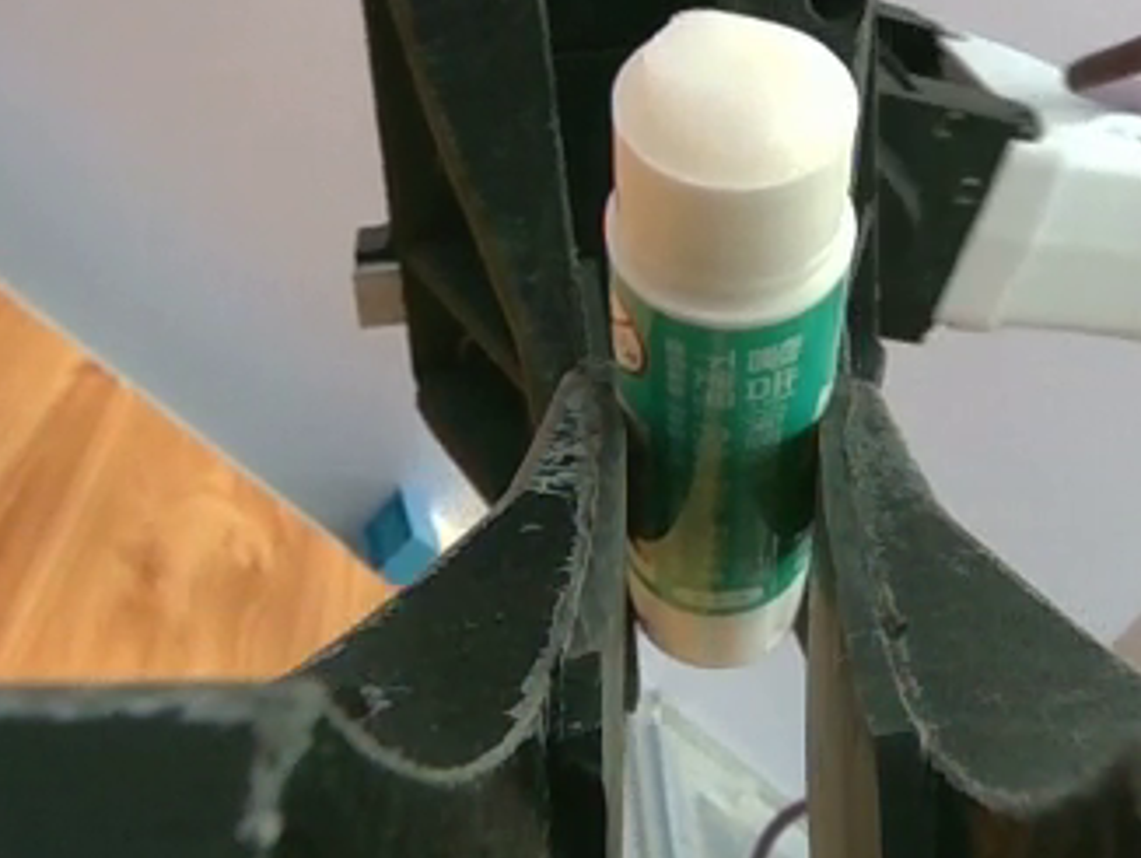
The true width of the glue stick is 1.8 centimetres.
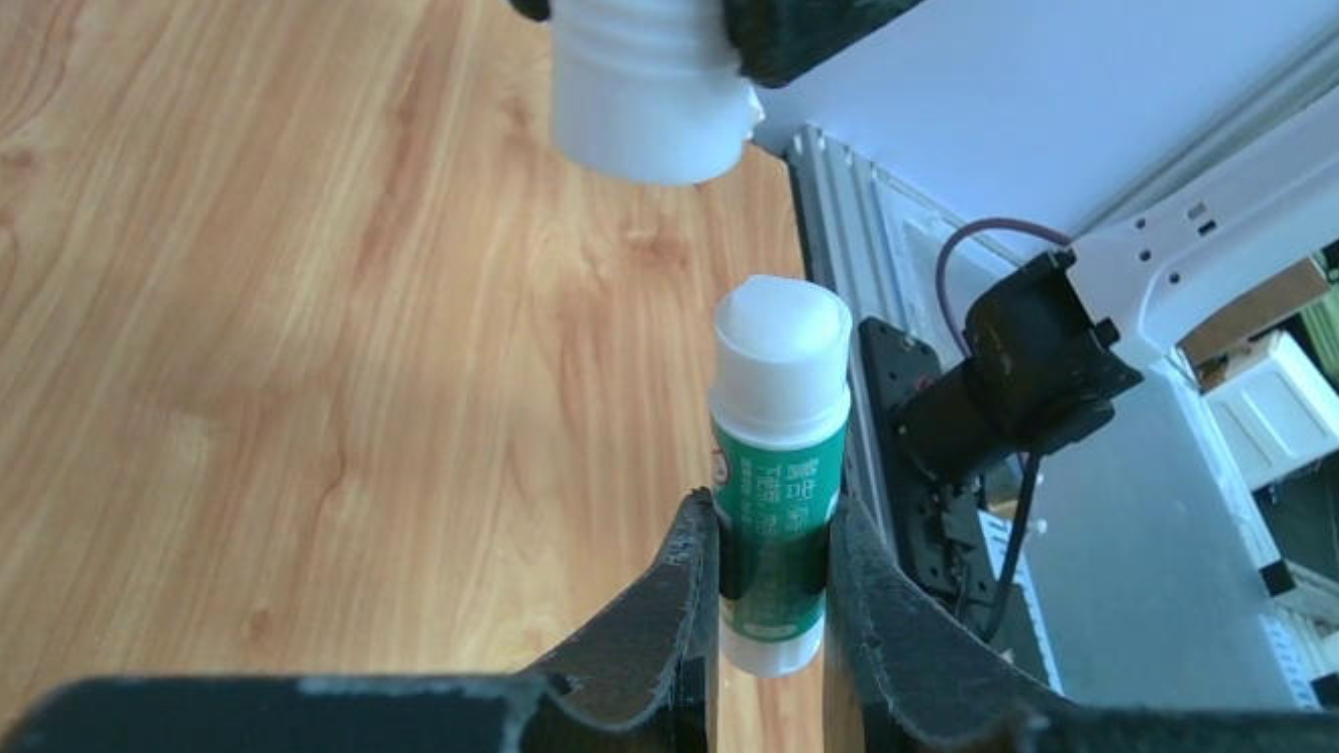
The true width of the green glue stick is 1.8 centimetres.
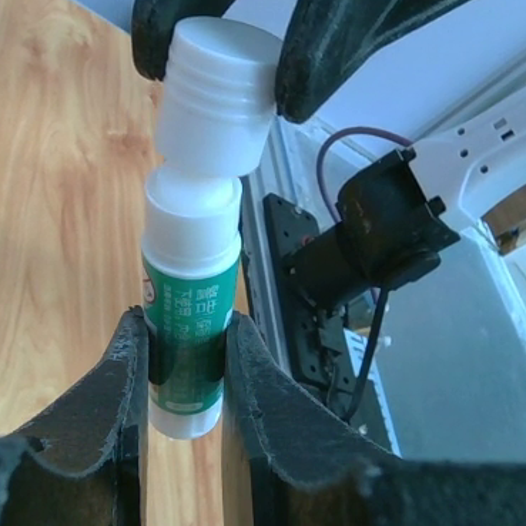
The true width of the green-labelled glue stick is 1.7 centimetres.
